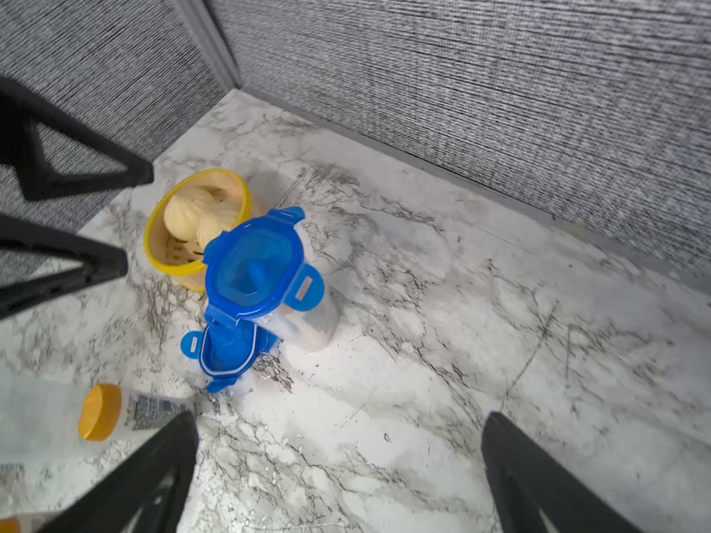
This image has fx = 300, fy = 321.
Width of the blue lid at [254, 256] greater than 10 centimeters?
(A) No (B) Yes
(A) No
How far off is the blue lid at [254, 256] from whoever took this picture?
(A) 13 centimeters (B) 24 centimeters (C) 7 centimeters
(B) 24 centimeters
